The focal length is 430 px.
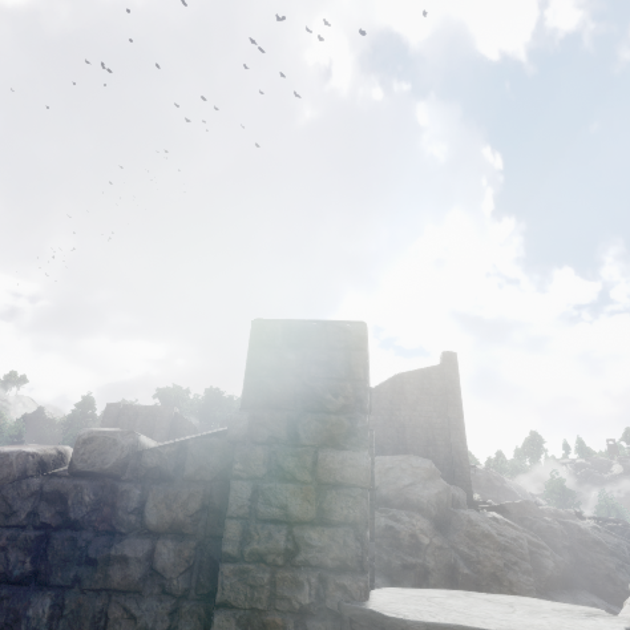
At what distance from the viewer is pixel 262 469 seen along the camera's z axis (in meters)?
4.15

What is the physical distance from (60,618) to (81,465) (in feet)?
4.30

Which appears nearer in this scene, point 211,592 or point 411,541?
point 211,592

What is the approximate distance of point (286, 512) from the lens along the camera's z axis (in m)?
3.97

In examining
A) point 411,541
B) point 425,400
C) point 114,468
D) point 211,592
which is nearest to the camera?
point 211,592

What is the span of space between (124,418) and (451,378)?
2864cm

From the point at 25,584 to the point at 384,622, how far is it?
11.4 feet

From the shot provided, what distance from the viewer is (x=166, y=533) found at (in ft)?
14.1

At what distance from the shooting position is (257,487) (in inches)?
161

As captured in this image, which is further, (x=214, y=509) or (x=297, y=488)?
(x=214, y=509)

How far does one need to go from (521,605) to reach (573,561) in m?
33.1

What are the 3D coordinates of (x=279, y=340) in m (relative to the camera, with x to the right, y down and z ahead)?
(-0.38, 0.32, 4.70)

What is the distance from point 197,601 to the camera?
4011 millimetres

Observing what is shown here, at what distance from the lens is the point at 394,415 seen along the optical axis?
3689 centimetres

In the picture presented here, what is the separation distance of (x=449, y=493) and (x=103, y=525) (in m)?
28.3

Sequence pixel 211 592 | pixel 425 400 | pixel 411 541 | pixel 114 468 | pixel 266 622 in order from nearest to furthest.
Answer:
pixel 266 622 < pixel 211 592 < pixel 114 468 < pixel 411 541 < pixel 425 400

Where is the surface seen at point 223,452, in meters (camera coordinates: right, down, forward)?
(-0.94, 1.46, 4.54)

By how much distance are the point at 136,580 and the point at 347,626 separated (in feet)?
6.77

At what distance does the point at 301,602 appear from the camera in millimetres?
3670

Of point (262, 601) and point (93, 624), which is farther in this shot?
point (93, 624)

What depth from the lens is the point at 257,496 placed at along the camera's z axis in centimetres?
406

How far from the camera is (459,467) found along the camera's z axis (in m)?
34.5

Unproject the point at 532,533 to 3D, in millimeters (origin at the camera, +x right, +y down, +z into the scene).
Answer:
(14040, 14249, 27659)
